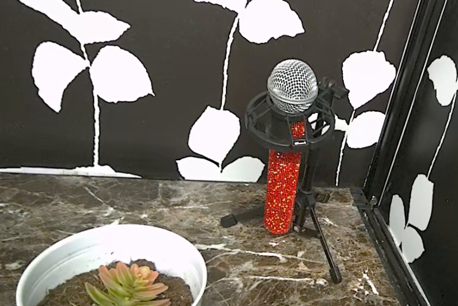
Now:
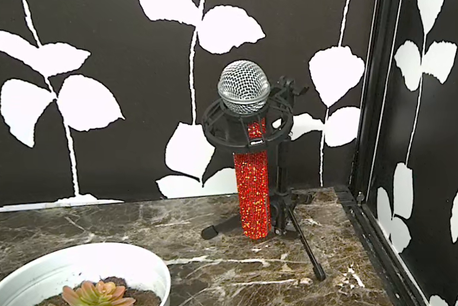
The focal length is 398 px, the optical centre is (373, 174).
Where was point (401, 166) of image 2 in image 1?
[422, 178]
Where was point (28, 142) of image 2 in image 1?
[55, 106]
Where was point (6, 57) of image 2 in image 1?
[45, 19]
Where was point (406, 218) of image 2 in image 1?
[421, 230]
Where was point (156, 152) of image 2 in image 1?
[180, 132]
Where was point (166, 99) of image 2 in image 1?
[198, 81]
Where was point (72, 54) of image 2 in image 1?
[112, 24]
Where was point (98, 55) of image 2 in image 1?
[137, 29]
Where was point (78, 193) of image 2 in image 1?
[97, 163]
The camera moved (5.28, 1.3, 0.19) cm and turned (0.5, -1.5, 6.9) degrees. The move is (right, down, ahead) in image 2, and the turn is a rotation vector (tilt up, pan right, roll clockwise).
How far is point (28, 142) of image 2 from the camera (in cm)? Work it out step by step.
Match in image 1: (55, 106)
Lens distortion: small
With the camera's turn undone = (55, 106) rotated by (-0.5, 1.5, -6.9) degrees = (67, 148)
Shift in x = 67 - 28 = 39 px
Pixels from centre = 67 - 373 = -306 px
Depth = (focal length * move right - pixels from centre * move ahead) / shift = (398 * 5.28 - (-306) * 0.19) / 39 = (2101.44 - (-58.14)) / 39 = 2159.58 / 39 = 55.4 cm
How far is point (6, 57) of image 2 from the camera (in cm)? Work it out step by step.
Match in image 1: (45, 19)
Lens distortion: small, but non-square pixels can throw off triangulation
Depth by eye ≈ 50.7 cm
